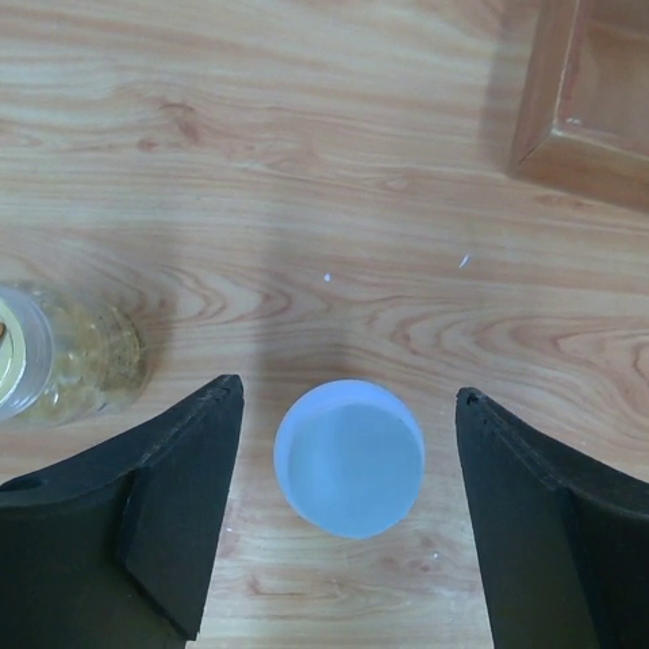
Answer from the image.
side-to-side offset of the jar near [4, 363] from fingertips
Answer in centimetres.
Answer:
Roughly 9.2 cm to the left for the jar near [4, 363].
